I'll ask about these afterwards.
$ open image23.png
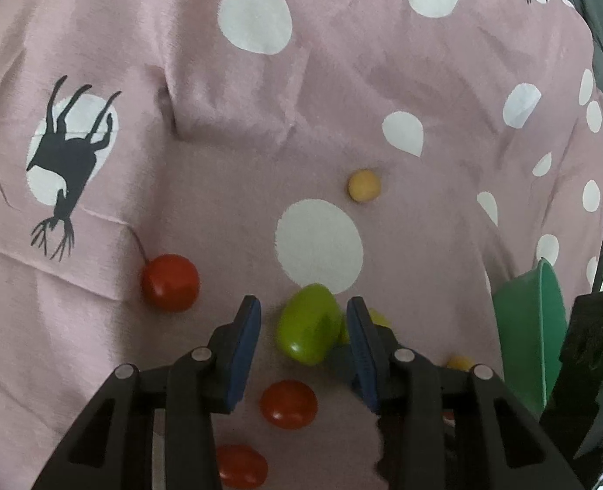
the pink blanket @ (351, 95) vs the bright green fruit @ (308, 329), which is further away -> Seen from the camera, of the pink blanket @ (351, 95) and the bright green fruit @ (308, 329) the further one is the pink blanket.
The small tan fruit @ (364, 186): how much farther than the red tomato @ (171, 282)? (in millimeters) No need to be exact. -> Depth-wise, the small tan fruit @ (364, 186) exceeds the red tomato @ (171, 282) by 90 mm.
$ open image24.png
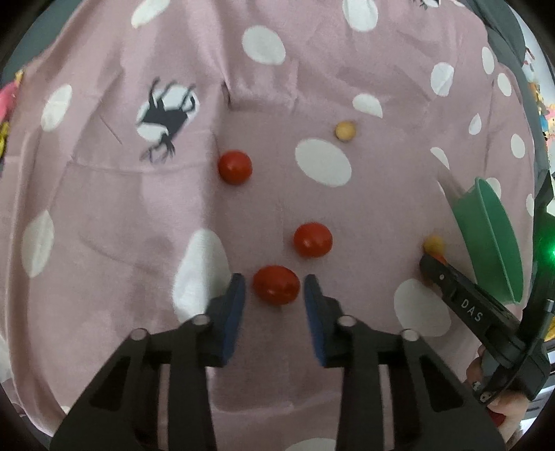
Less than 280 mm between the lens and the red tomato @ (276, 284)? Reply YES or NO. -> YES
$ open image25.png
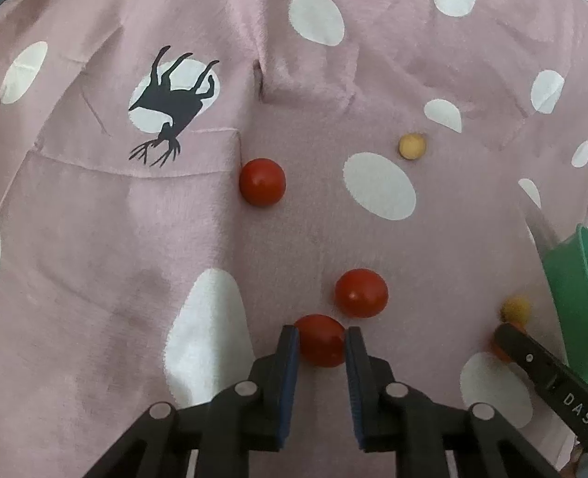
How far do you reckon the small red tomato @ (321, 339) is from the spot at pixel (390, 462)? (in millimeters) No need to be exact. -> The distance from the small red tomato @ (321, 339) to the spot at pixel (390, 462) is 87 mm.
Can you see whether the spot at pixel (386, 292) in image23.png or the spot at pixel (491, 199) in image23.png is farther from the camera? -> Of the spot at pixel (386, 292) in image23.png and the spot at pixel (491, 199) in image23.png, the one with the larger depth is the spot at pixel (491, 199) in image23.png.
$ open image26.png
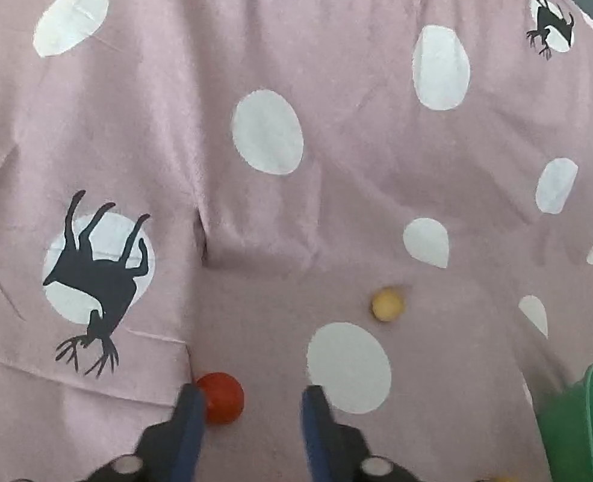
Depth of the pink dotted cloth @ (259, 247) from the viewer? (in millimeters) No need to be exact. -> Relative to the camera, the pink dotted cloth @ (259, 247) sits at a depth of 249 mm.
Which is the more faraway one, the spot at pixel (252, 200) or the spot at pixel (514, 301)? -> Of the pair the spot at pixel (252, 200) and the spot at pixel (514, 301), the one farther out is the spot at pixel (514, 301).
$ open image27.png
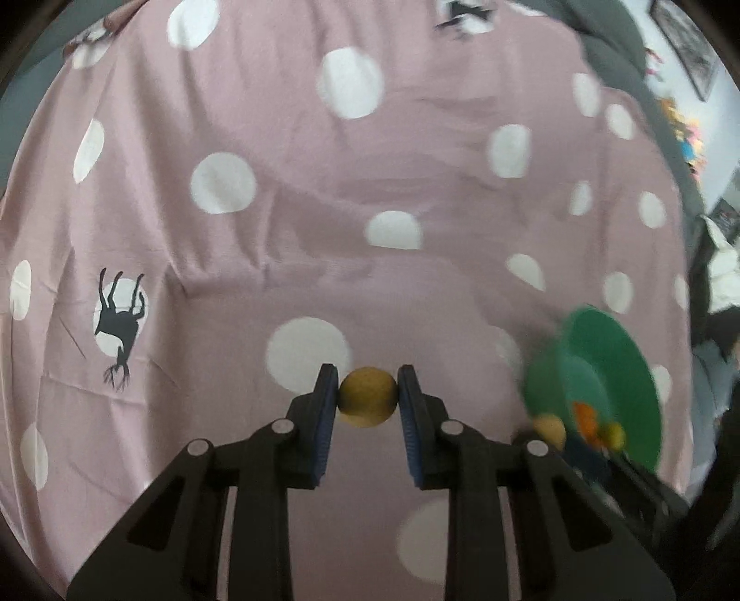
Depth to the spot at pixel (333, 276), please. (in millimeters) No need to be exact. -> Along the camera's viewing axis, the spot at pixel (333, 276) is 261 mm out.
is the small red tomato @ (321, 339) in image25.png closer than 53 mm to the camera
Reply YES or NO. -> NO
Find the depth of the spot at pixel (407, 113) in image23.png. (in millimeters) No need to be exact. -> The z-distance from the camera to the spot at pixel (407, 113) in image23.png is 255 mm.
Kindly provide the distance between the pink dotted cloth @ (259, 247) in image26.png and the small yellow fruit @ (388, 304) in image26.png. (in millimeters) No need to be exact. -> From the pink dotted cloth @ (259, 247) in image26.png to the small yellow fruit @ (388, 304) in image26.png it is 111 mm.
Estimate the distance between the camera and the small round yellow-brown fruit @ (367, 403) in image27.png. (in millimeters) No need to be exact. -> The camera depth at the small round yellow-brown fruit @ (367, 403) in image27.png is 111 mm.
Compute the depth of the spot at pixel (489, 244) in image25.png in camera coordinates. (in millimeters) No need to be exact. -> The spot at pixel (489, 244) in image25.png lies at roughly 226 mm from the camera.
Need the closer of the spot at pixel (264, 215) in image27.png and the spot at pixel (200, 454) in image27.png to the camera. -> For the spot at pixel (264, 215) in image27.png versus the spot at pixel (200, 454) in image27.png, closer to the camera is the spot at pixel (200, 454) in image27.png.
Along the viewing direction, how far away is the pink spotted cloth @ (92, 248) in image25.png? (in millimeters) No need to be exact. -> From the lens, the pink spotted cloth @ (92, 248) in image25.png is about 130 mm away.
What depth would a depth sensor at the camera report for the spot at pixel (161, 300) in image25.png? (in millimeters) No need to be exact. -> From the lens, the spot at pixel (161, 300) in image25.png is about 127 mm away.
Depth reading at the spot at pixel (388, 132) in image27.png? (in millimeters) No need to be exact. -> The distance from the camera to the spot at pixel (388, 132) in image27.png is 246 mm.
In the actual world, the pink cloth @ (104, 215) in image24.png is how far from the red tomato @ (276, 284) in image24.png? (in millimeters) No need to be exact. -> The vector from the pink cloth @ (104, 215) in image24.png to the red tomato @ (276, 284) in image24.png has a length of 148 mm.
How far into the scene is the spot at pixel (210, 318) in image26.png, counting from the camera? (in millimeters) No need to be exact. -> The photo places the spot at pixel (210, 318) in image26.png at a depth of 221 mm.
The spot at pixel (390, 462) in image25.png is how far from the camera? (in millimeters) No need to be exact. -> The spot at pixel (390, 462) in image25.png is at a depth of 114 mm.
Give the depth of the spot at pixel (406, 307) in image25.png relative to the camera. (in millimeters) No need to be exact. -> The spot at pixel (406, 307) in image25.png appears at a camera distance of 170 mm.
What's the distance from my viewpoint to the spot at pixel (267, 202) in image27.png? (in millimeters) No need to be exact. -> Along the camera's viewing axis, the spot at pixel (267, 202) in image27.png is 259 mm out.
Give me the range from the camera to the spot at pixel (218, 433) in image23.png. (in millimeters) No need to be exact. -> The distance from the camera to the spot at pixel (218, 433) in image23.png is 110 mm.
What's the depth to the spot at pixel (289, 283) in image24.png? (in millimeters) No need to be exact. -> The z-distance from the camera to the spot at pixel (289, 283) in image24.png is 132 mm.
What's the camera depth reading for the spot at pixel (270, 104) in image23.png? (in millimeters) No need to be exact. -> The photo places the spot at pixel (270, 104) in image23.png at a depth of 162 mm.
